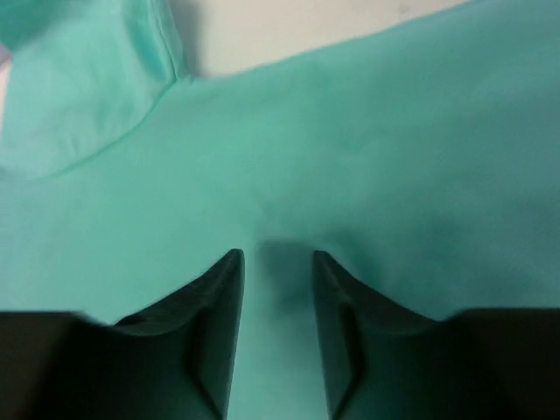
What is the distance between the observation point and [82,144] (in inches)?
8.44

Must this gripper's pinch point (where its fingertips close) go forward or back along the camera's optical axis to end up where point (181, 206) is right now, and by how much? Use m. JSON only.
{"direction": "forward", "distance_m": 0.032}

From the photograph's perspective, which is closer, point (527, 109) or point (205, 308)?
point (205, 308)

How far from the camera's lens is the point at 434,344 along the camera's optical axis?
0.120 ft

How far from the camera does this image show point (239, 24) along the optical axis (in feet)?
0.54

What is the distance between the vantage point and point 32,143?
237 mm

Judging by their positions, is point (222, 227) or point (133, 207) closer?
point (222, 227)

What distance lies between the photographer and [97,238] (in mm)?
209

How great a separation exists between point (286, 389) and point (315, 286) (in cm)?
6.2

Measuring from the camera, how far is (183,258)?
18.2cm

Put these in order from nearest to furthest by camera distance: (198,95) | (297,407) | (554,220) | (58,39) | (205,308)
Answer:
(205,308), (554,220), (297,407), (198,95), (58,39)

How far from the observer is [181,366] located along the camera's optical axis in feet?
0.20

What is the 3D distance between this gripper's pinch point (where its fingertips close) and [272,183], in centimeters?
3.2

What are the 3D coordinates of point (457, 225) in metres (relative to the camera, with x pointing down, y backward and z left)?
(0.006, -0.127, -0.066)

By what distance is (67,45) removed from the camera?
219 millimetres

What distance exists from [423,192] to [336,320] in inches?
2.92

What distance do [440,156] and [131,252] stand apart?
16.7cm

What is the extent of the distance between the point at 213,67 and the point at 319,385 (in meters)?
0.16

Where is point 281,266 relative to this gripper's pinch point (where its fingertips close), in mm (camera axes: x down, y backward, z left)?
(8, -8, -4)

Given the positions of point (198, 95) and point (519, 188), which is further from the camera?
point (198, 95)

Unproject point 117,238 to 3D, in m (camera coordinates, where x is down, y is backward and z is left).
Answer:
(0.017, -0.202, 0.094)

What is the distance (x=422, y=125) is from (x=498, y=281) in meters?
0.06

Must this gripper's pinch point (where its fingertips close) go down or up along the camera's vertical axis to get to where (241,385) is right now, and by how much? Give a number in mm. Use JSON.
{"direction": "down", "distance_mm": 68}

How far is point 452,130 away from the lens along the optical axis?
12.7 centimetres

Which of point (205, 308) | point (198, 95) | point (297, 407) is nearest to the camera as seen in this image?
point (205, 308)

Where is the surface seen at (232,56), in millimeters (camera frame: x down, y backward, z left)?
(-74, -167, 22)

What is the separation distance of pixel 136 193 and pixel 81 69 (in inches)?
3.62
